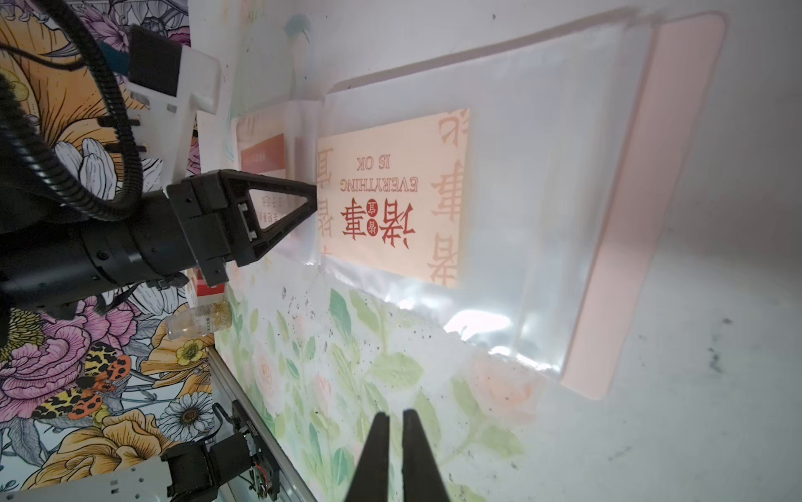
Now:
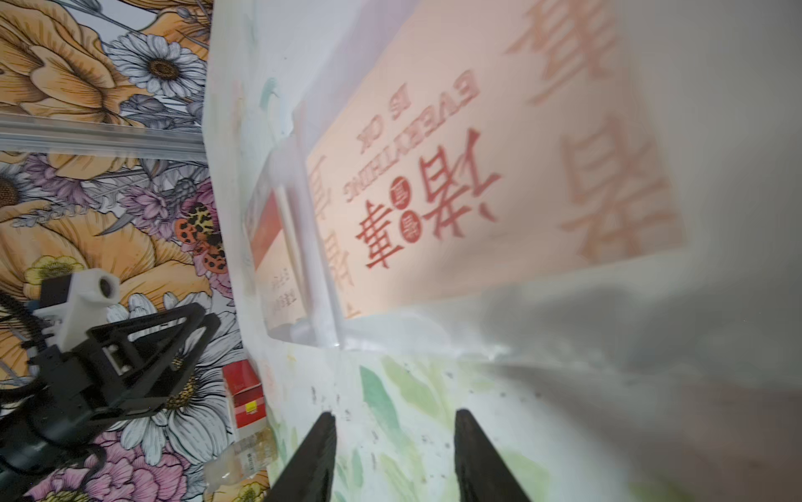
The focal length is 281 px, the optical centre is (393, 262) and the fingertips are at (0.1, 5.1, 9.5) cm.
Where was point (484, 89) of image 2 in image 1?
[419, 191]
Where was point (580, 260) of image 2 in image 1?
[430, 279]
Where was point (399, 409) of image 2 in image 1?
[353, 322]
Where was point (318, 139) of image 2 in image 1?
[332, 135]
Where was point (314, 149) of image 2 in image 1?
[328, 138]
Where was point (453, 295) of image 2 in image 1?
[384, 270]
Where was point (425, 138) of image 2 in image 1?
[391, 191]
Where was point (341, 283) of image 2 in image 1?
[324, 232]
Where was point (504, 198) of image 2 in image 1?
[413, 241]
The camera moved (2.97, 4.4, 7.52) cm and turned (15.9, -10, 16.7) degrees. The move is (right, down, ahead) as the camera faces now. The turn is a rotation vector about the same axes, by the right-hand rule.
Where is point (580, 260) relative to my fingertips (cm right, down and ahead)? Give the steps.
In image 1: (430, 279)
Lens distortion: small
With the camera's turn undone = (430, 279) rotated by (-15.9, 10, -16.7) degrees = (500, 342)
Disparity in y = 342 - 260 = 82 px
Pixels from centre = 342 - 262 = 80 px
Depth = (focal length * move down - pixels from centre * move ahead) / disparity = (281 * 4.4 - 80 * 7.52) / 82 = (1236.4 - 601.6) / 82 = 634.8 / 82 = 7.7 cm
Right of the camera = (x - centre x) * depth / focal length = (580 - 393) * 7.7 / 281 = 5.1 cm
Down from the camera = (y - centre y) * depth / focal length = (260 - 262) * 7.7 / 281 = -0.1 cm
Offset = (right, down, depth) - fingertips = (5.1, -0.1, 7.7) - (0.1, 5.1, 9.5) = (5.0, -5.2, -1.8) cm
If I closed now, would that point be between the fingertips? no
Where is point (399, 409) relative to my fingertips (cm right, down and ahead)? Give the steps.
In image 1: (353, 322)
Lens distortion: small
With the camera's turn undone = (353, 322) rotated by (-15.9, 10, -16.7) degrees = (433, 413)
Disparity in x = 433 - 399 = 34 px
Pixels from centre = 433 - 393 = 40 px
Depth = (focal length * move right - pixels from centre * move ahead) / disparity = (281 * 2.97 - 40 * 7.52) / 34 = (834.57 - 300.8) / 34 = 533.77 / 34 = 15.7 cm
Right of the camera ~ 0.3 cm
Down from the camera ~ 7.7 cm
Offset = (right, down, depth) - fingertips = (0.3, 7.7, 15.7) - (0.1, 5.1, 9.5) = (0.2, 2.6, 6.2) cm
If I closed now, would that point be between the fingertips? no
